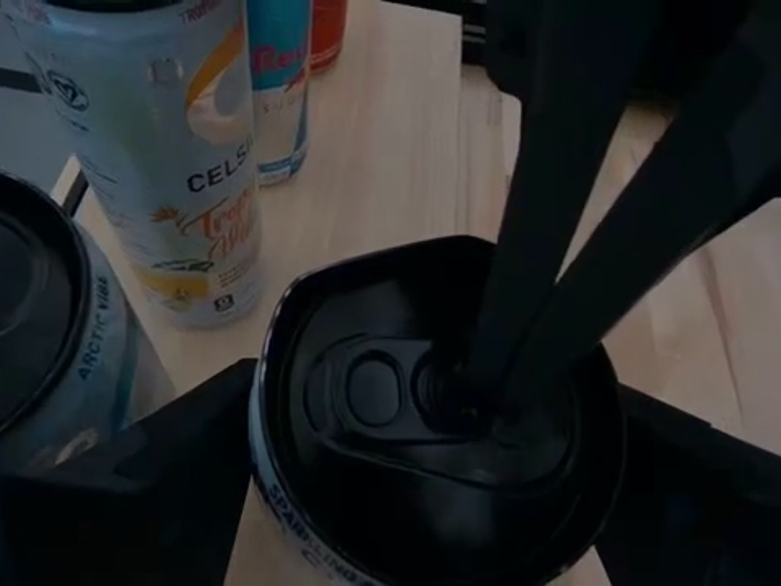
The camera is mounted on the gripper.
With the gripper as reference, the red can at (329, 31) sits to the left.
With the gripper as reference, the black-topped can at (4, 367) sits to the left.
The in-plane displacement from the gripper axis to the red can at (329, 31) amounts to 3.6 cm to the left and 9.8 cm up.
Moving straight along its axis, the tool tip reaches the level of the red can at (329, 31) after 25.0 cm.
